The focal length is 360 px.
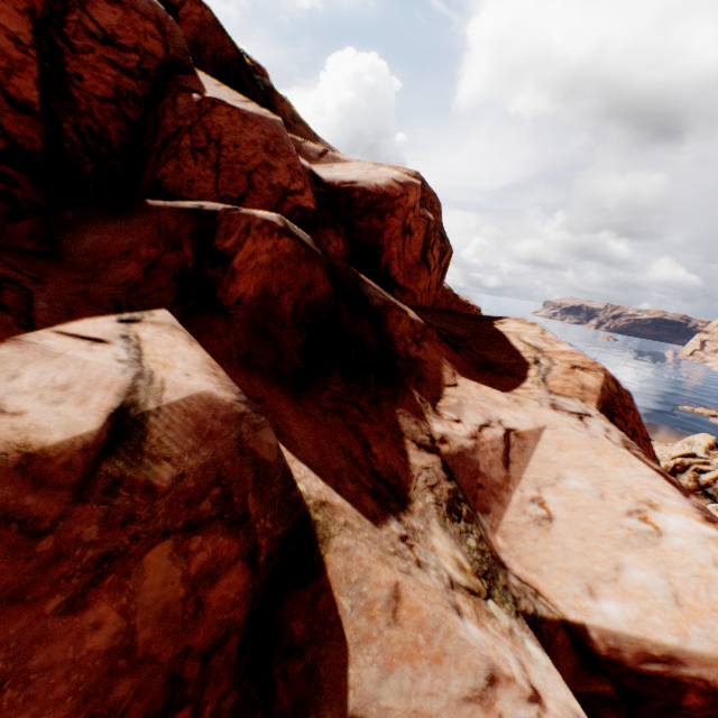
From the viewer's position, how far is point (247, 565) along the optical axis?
412 centimetres

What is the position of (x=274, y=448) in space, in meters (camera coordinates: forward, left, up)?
(4.91, 1.16, -1.22)

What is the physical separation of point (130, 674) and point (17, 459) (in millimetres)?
2148

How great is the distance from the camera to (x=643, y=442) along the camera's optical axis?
42.0 ft

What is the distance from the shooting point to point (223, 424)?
14.8 feet

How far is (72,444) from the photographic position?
3416 mm

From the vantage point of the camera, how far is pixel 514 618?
5.54 m

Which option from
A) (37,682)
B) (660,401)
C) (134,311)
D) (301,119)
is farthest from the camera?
(660,401)

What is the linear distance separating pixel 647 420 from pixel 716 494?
31040mm

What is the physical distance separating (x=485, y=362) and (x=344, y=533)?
9999 millimetres

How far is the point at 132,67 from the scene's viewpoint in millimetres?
11039

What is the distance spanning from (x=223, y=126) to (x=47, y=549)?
1183cm

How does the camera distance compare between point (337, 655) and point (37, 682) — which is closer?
point (37, 682)

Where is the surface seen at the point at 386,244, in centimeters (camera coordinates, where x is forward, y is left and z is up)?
(1548, -119, 496)

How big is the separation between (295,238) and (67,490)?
6.88 m

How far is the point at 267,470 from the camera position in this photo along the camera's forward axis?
4672mm

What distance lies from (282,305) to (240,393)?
395 cm

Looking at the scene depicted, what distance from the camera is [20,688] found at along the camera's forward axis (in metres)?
2.76

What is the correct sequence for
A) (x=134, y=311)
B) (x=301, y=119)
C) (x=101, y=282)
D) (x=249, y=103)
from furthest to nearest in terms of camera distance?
(x=301, y=119) → (x=249, y=103) → (x=101, y=282) → (x=134, y=311)

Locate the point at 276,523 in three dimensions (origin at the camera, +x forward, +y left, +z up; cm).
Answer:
(456, 105, -209)

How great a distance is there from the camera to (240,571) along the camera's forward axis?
4.04 meters

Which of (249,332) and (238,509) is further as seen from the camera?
(249,332)

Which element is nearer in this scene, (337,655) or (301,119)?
(337,655)
